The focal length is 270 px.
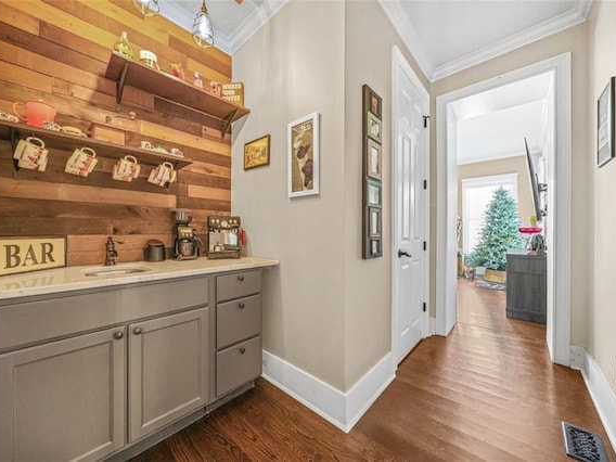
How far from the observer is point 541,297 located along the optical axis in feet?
11.0

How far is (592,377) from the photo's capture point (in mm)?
1932

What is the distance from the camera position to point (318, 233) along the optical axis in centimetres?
170

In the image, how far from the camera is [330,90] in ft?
5.37

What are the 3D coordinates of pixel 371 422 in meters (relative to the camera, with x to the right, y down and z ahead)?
(0.36, 1.10, 1.58)

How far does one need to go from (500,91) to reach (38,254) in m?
3.84

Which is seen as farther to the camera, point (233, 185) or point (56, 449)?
point (233, 185)

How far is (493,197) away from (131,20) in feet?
23.6

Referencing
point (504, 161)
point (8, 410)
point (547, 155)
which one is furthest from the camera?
point (504, 161)

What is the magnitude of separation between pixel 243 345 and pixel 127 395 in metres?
0.66

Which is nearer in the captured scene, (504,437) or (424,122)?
(504,437)

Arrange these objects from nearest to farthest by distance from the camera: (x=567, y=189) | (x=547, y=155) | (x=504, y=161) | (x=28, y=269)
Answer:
(x=28, y=269) → (x=567, y=189) → (x=547, y=155) → (x=504, y=161)

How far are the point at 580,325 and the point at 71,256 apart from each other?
366cm

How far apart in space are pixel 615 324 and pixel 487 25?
7.78ft

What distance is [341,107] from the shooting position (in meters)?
1.58

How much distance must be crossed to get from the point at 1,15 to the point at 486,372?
3.80 meters

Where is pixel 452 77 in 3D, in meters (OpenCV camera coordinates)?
(1.48, -1.57, 2.86)

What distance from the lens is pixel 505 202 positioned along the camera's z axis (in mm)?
6256

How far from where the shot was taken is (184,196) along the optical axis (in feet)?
6.80

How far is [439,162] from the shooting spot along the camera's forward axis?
2853mm

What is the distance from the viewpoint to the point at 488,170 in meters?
6.65

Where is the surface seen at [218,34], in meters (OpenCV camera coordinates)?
(-0.76, -1.67, 2.27)

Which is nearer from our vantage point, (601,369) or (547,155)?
(601,369)
